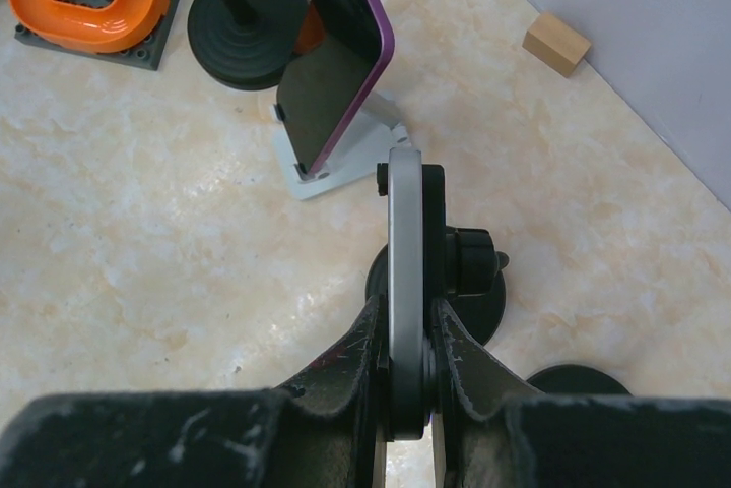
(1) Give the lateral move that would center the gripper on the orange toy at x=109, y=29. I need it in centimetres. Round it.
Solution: left: 27 centimeters
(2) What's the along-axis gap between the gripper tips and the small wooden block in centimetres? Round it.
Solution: about 28 centimeters
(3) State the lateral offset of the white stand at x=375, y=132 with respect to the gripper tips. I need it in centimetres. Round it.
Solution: left: 4 centimeters
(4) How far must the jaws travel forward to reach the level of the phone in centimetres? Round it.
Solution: about 17 centimeters
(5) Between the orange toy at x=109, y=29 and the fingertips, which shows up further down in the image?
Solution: the fingertips
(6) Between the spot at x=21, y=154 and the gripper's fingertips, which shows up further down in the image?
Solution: the gripper's fingertips
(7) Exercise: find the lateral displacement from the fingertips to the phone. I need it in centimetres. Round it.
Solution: left: 5 centimeters
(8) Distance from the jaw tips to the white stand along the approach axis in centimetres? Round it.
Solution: about 23 centimeters
